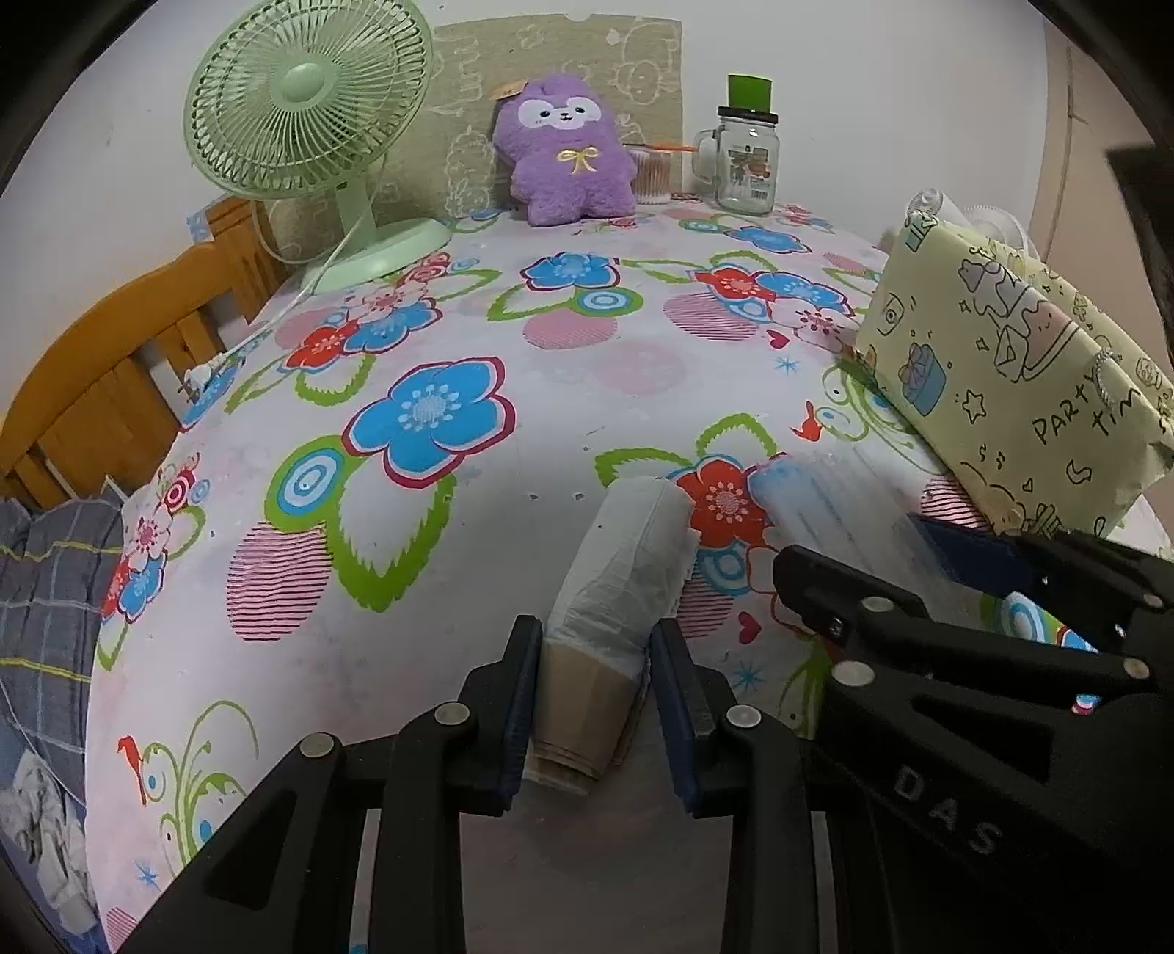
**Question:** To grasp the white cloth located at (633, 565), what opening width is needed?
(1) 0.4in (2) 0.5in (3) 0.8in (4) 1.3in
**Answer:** 4

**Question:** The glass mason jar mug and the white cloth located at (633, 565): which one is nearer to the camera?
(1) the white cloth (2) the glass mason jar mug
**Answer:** 1

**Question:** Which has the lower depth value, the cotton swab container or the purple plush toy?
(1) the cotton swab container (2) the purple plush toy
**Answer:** 2

